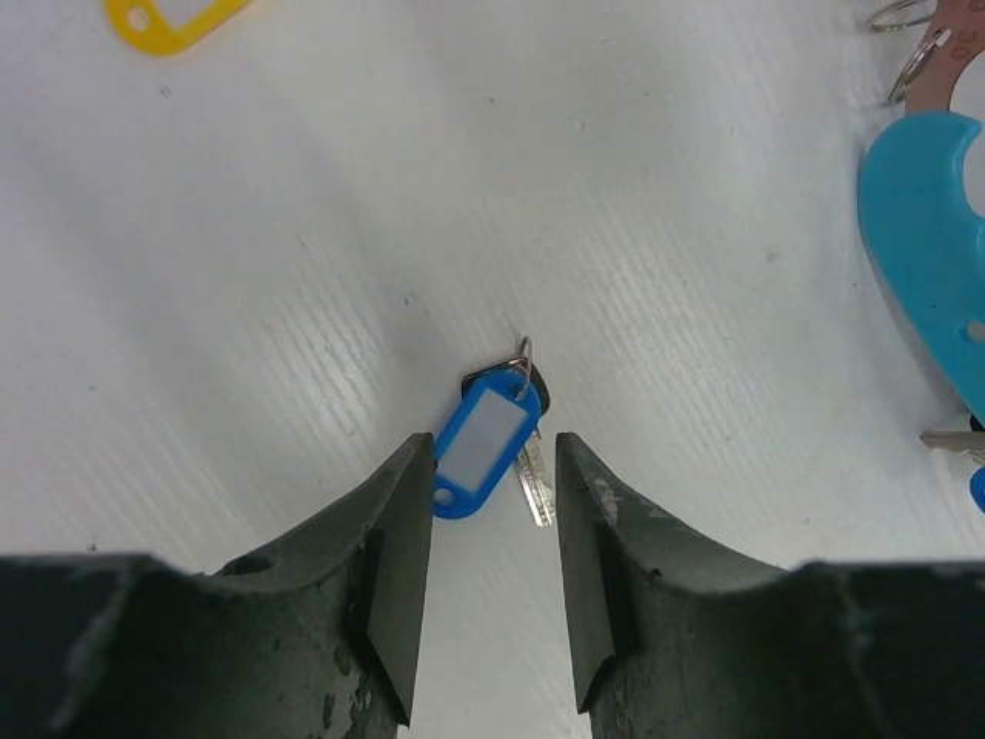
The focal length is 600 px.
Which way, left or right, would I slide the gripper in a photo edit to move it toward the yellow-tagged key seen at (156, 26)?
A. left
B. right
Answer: A.
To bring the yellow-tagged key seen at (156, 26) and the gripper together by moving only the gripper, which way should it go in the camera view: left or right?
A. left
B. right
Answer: A.
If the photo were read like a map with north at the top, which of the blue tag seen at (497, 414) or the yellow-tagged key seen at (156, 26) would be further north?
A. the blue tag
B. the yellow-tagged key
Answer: B.
